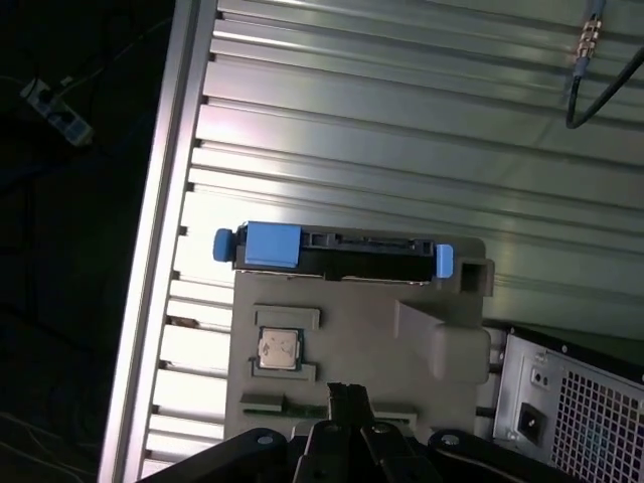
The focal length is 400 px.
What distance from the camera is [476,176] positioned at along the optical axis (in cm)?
36.0

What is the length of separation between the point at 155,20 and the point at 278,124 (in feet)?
3.780

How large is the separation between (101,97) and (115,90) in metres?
0.047

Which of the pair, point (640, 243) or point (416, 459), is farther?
point (640, 243)

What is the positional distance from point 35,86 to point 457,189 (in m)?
1.346

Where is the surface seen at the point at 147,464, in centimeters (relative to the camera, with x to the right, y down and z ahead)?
(-15.4, 19.2, 34.7)

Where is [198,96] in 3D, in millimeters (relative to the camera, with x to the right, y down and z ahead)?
(-111, -135, 355)

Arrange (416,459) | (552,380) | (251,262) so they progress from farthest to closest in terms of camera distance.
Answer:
(552,380) → (251,262) → (416,459)

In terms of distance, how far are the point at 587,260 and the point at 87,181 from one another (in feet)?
4.160

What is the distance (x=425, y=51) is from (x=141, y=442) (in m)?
0.433

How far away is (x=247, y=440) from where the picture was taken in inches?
4.04

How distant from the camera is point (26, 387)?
1166 mm

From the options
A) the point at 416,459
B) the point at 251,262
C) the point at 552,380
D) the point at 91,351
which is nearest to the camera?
the point at 416,459

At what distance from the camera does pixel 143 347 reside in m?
0.350

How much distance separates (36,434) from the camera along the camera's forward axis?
1178 millimetres

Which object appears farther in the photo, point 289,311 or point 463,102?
point 463,102

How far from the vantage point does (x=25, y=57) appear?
3.881 ft

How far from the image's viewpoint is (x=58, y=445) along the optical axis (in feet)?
3.879

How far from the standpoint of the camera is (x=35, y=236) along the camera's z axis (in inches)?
45.58

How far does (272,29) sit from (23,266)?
3.857 feet

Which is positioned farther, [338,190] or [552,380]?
[338,190]

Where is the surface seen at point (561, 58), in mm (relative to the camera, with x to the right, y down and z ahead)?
(223, -175, 366)

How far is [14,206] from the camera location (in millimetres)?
1152
